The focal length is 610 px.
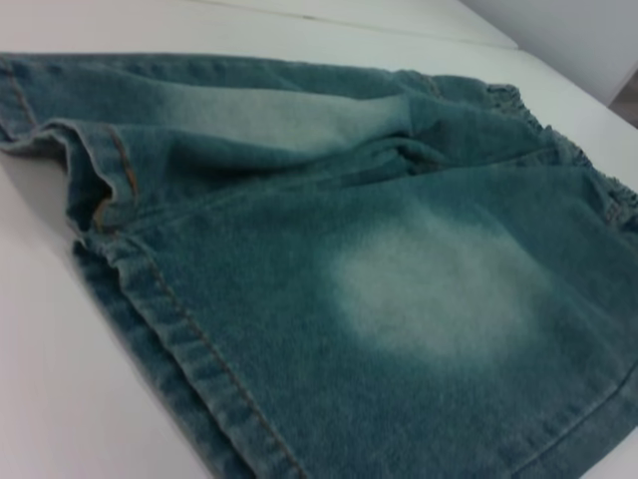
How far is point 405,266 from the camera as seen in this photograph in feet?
1.09

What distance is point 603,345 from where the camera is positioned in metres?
0.36

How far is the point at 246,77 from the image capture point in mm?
443

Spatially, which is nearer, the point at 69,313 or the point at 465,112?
the point at 69,313

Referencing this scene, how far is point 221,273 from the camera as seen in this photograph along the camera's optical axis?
0.870ft

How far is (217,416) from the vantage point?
0.21 m

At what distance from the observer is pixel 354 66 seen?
0.57 meters

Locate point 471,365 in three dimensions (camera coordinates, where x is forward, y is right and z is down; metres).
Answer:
(0.294, 0.076, 0.059)

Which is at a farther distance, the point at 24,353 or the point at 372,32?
the point at 372,32

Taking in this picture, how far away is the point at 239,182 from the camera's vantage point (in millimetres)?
318

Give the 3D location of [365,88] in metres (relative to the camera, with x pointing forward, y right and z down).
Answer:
(0.503, 0.044, -0.128)

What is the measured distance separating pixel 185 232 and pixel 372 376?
10.4 cm

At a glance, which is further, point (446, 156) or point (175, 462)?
point (446, 156)

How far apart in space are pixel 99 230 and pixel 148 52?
8.17 inches

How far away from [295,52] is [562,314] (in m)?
0.31

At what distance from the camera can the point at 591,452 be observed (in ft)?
0.93

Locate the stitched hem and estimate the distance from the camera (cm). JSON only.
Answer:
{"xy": [169, 318], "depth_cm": 23.5}

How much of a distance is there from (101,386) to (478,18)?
0.94 metres
